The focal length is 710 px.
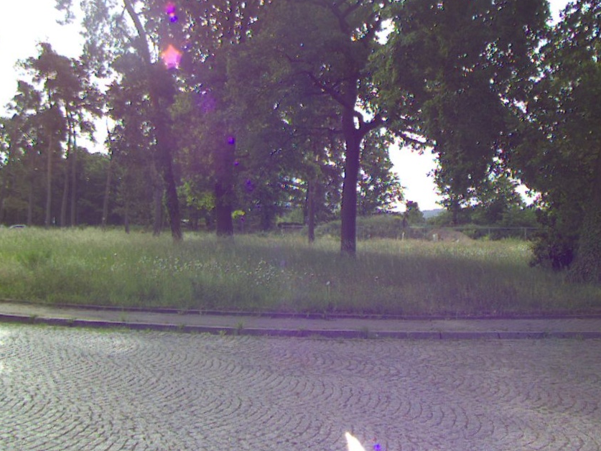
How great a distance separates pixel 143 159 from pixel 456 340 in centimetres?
3035

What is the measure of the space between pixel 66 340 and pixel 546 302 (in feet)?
29.1

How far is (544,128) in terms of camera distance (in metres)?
17.3

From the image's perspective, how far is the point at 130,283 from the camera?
13.8 metres

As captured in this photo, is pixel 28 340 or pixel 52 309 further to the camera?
pixel 52 309

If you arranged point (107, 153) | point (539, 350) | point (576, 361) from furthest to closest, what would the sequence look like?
point (107, 153) > point (539, 350) > point (576, 361)

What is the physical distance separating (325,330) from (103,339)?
136 inches

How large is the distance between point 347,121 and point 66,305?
17.8 m

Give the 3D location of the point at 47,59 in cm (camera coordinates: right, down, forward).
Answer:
(-2603, -1630, 7135)

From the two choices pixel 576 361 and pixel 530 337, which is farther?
pixel 530 337

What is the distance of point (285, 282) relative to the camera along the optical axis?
44.3 feet

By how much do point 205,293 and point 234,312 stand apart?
1821 mm

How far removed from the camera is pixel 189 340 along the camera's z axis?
9.55 metres

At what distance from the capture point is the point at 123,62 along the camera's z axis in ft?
117

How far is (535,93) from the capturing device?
19514 mm

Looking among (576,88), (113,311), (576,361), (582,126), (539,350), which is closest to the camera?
(576,361)

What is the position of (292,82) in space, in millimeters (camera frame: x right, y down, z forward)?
(-300, -5027, 25916)

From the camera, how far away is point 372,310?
12.6 meters

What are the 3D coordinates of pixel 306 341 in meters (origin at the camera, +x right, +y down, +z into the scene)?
(0.07, 1.54, 9.83)

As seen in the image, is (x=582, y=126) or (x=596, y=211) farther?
(x=582, y=126)

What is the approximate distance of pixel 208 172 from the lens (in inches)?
1621

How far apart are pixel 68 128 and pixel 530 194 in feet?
221

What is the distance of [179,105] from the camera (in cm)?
4199
